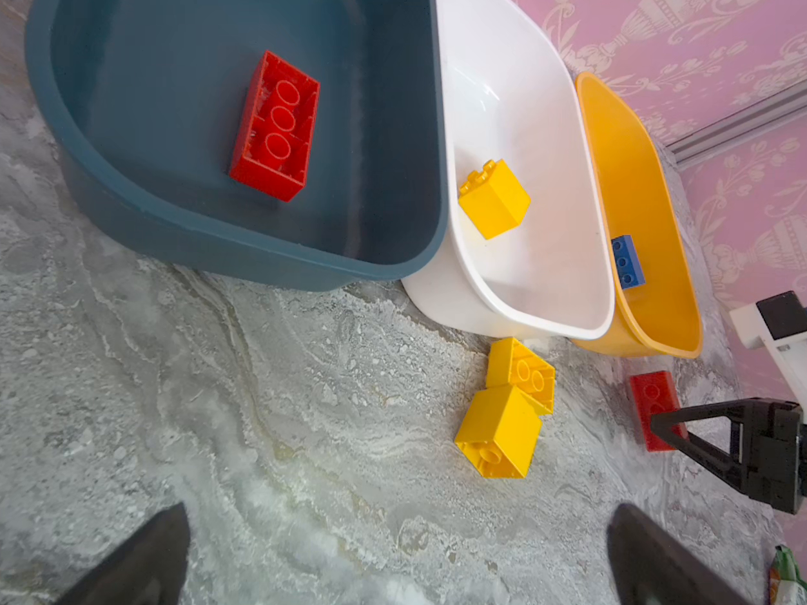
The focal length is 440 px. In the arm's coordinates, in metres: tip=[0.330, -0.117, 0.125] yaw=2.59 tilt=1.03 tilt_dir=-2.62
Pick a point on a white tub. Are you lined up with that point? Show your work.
White tub: pixel (526, 283)
Going straight down, the gripper lands at: (218, 505)
Offset right in the picture ≈ 0.220 m
Offset up in the picture ≈ 0.140 m
Picture right, in the arm's axes = (cos(yaw), sin(yaw)) = (cos(2.59), sin(2.59)) = (-0.852, 0.524)
Picture up, in the arm's axes = (-sin(yaw), cos(yaw)) = (-0.524, -0.852)
Move = offset right * picture right + offset up * picture up = 0.220 * (-0.852, 0.524) + 0.140 * (-0.524, -0.852) = (-0.261, -0.004) m
New position = tip + move = (0.330, -0.117) + (-0.261, -0.004) = (0.069, -0.121) m
Distance to move = sqrt((-0.261)^2 + (-0.004)^2) = 0.261 m
Lined up (within 0.02 m)? 0.261 >= 0.02, so no
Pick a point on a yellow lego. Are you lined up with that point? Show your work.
Yellow lego: pixel (495, 200)
Going straight down, the gripper lands at: (218, 505)
Offset right in the picture ≈ 0.157 m
Offset up in the picture ≈ 0.176 m
Picture right, in the arm's axes = (cos(yaw), sin(yaw)) = (cos(2.59), sin(2.59)) = (-0.852, 0.524)
Picture up, in the arm's axes = (-sin(yaw), cos(yaw)) = (-0.524, -0.852)
Move = offset right * picture right + offset up * picture up = 0.157 * (-0.852, 0.524) + 0.176 * (-0.524, -0.852) = (-0.226, -0.068) m
New position = tip + move = (0.330, -0.117) + (-0.226, -0.068) = (0.104, -0.185) m
Distance to move = sqrt((-0.226)^2 + (-0.068)^2) = 0.236 m
Lined up (within 0.02 m)? 0.236 >= 0.02, so no
